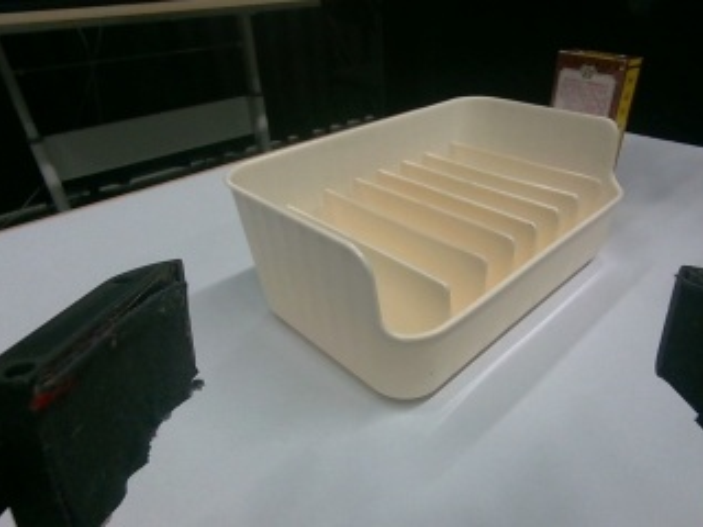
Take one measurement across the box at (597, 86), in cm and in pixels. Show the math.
Real span ≈ 6.4 cm
Edge pixels: (557, 76), (634, 96)
Apparent span = √((634 - 557)² + (96 - 76)²) = 80 px
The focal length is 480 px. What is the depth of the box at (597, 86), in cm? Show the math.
Depth = focal length · real span / apparent span = 480 · 6.4 / 80 = 38.4 cm
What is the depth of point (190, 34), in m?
1.690
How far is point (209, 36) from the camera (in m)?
1.730
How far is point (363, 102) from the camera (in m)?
2.241
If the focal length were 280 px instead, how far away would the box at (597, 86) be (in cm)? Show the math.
Depth = focal length · real span / apparent span = 280 · 6.4 / 80 = 22.4 cm
